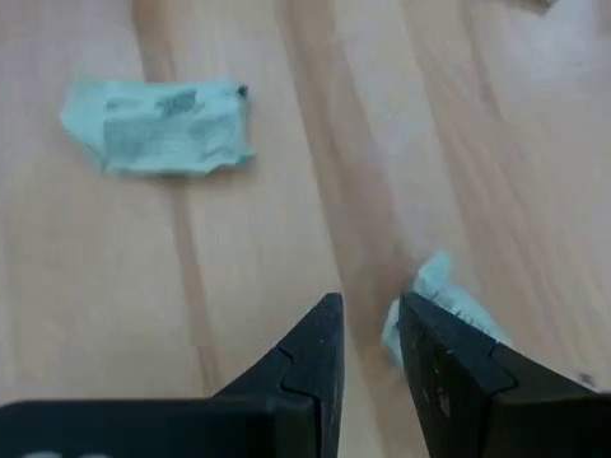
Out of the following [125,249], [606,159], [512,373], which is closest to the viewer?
[512,373]

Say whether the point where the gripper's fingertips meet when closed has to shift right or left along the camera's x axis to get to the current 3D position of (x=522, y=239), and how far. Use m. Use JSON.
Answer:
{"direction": "right", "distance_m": 0.059}

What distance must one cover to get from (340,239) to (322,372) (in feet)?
0.23

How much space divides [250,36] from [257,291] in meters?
0.09

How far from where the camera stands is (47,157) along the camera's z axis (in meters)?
0.13

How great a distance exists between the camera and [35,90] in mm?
130

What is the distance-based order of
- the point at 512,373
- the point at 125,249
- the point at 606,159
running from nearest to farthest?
the point at 512,373 < the point at 125,249 < the point at 606,159

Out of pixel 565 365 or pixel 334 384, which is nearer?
pixel 334 384

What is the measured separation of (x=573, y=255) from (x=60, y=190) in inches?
6.69

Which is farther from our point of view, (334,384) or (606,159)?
(606,159)

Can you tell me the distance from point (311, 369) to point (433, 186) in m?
0.09

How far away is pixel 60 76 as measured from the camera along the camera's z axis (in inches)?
5.19

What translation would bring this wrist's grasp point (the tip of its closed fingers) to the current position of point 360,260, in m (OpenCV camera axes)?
(0.001, -0.010, 0.023)

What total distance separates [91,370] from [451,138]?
13.5cm

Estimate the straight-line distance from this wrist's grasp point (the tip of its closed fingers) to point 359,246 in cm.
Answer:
2.8

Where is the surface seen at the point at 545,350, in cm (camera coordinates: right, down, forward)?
(8.1, 4.1, 13.3)

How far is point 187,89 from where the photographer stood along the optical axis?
5.17 inches

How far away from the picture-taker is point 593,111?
154 millimetres

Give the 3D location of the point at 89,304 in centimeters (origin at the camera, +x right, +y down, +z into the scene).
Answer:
(-6.1, 2.2, 12.0)

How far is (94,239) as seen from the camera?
0.12 m

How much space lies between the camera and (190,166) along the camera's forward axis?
125 millimetres

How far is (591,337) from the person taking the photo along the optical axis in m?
0.14

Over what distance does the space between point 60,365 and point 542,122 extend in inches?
7.02

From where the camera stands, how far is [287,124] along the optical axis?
0.14 metres

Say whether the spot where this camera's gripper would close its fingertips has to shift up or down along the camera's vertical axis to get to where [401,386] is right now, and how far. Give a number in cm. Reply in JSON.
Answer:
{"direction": "down", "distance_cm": 2.9}

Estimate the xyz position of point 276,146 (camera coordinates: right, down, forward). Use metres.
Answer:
(-0.009, -0.027, 0.136)
